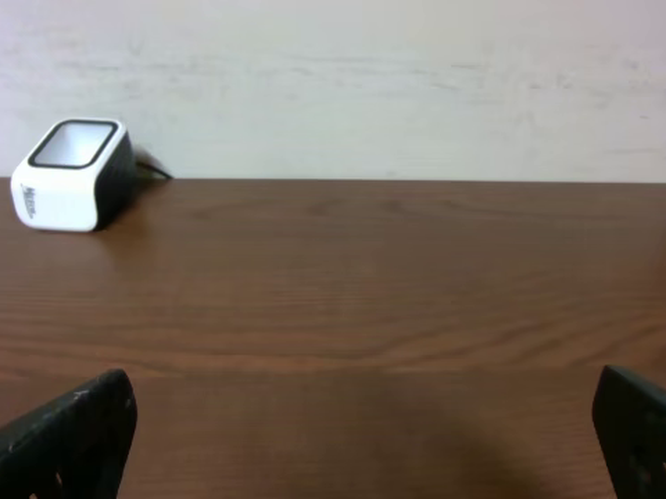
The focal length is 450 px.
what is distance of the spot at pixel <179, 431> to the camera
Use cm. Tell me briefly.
Somewhere near 27.8 centimeters.

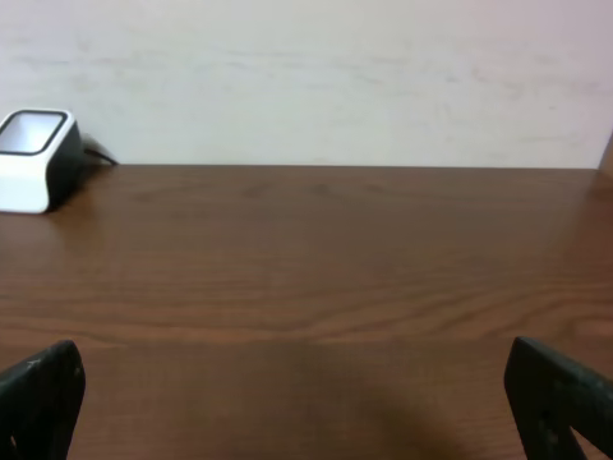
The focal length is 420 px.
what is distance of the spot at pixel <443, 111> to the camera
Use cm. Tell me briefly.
Somewhere near 58.8 centimeters.

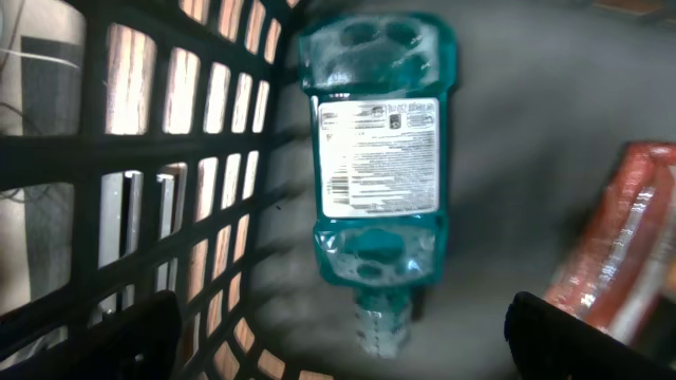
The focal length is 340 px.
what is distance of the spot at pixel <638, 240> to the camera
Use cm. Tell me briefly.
Somewhere near 18.8 centimeters.

